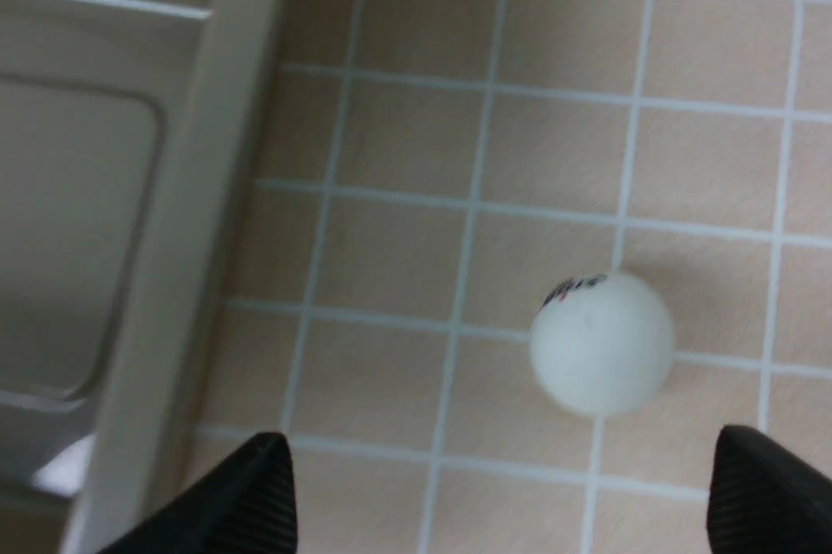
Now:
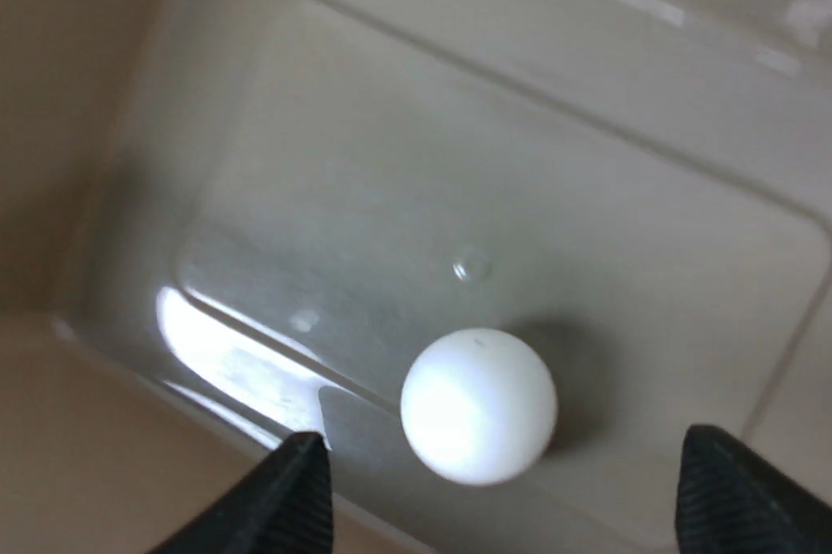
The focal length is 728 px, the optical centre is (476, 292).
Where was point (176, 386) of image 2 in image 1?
out of view
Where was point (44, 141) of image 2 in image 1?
out of view
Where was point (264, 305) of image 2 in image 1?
out of view
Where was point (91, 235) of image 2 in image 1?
out of view
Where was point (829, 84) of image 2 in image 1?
[93, 17]
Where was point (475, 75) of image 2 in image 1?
out of view
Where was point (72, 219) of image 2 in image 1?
out of view
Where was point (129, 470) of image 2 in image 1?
out of view
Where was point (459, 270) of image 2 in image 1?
out of view
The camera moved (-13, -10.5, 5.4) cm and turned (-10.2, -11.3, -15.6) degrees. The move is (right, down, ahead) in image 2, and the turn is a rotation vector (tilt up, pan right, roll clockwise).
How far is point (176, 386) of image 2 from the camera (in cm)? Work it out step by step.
In image 1: out of view, so can't triangulate
Depth ≈ 22.3 cm
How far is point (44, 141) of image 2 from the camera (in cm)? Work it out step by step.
In image 1: out of view, so can't triangulate
Depth ≈ 20.8 cm
